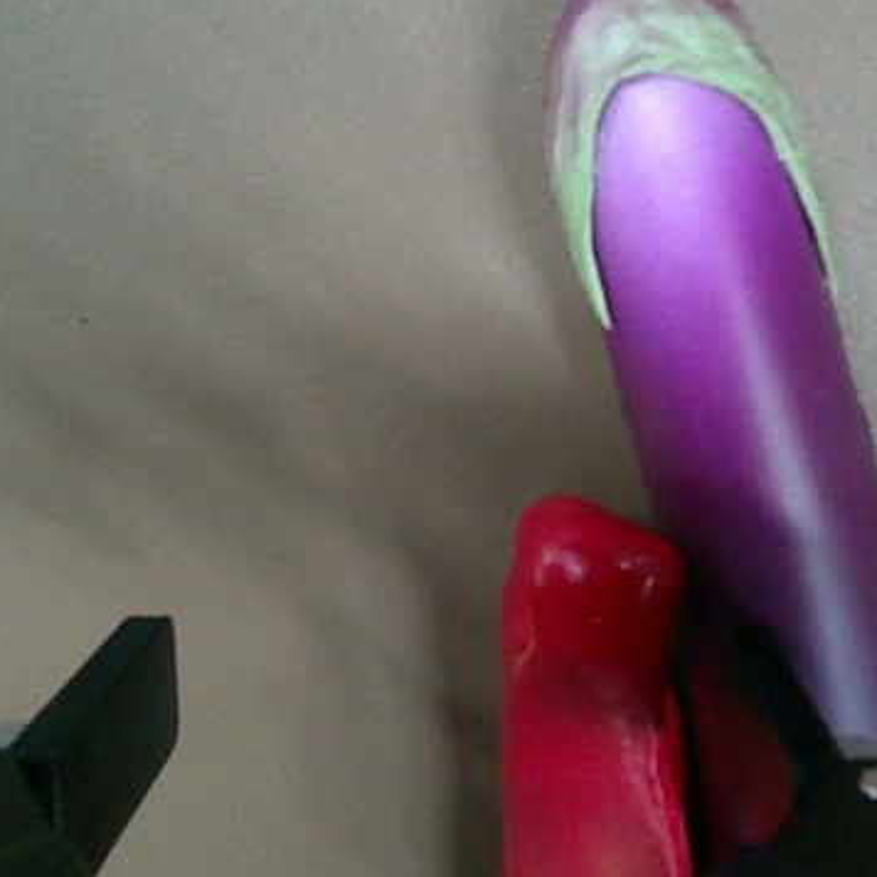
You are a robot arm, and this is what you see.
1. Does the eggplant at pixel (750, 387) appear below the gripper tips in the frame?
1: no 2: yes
1
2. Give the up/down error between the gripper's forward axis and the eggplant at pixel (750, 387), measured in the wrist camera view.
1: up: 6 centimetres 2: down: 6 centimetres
1
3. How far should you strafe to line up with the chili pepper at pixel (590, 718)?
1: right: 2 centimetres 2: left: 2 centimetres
1
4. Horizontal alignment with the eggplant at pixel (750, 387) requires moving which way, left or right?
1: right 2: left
1
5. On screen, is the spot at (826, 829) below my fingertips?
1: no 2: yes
2
